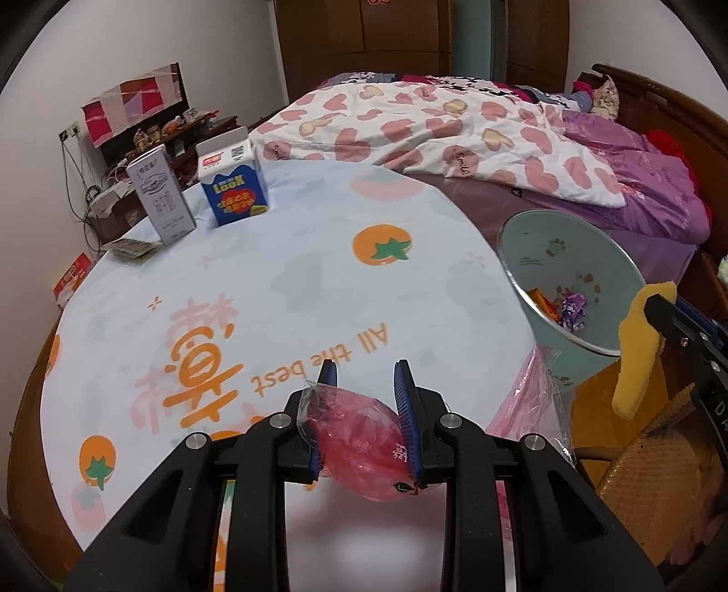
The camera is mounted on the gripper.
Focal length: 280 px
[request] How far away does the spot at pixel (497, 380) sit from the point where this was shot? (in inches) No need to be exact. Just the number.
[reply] 7
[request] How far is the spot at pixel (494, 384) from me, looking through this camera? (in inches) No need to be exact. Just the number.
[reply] 6
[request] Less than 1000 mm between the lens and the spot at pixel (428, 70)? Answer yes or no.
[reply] no
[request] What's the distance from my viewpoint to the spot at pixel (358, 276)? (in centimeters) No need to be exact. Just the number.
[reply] 24
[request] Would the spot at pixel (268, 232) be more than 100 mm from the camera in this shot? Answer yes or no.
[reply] yes
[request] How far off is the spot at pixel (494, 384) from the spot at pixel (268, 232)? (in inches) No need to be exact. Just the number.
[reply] 11
